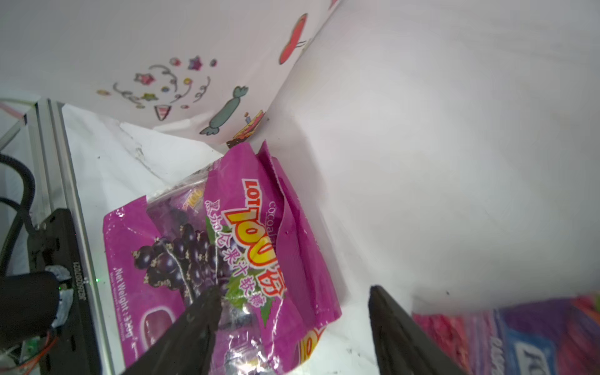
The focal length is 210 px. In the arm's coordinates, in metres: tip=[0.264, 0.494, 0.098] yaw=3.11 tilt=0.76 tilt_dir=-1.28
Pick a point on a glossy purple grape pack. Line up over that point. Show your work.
Glossy purple grape pack: at (222, 231)
Where the gripper would land: (313, 274)
Offset right in the image ~ -0.050 m
Offset up in the image ~ 0.028 m
Image right, in the arm's axes = (cos(yaw), sin(yaw)) = (cos(3.11), sin(3.11)) = (-1.000, 0.032)
Image up, in the arm's axes = (-sin(yaw), cos(yaw)) = (-0.032, -1.000)
Move = offset right * image right + offset up * image up = -0.050 * (-1.000, 0.032) + 0.028 * (-0.032, -1.000) = (0.049, -0.030) m
New position = tip + move = (0.264, 0.494) + (0.049, -0.030) = (0.313, 0.464) m
Distance to move = sqrt(0.049**2 + (-0.030)**2) = 0.057 m
Lined up already (within 0.02 m)? 0.057 >= 0.02, so no
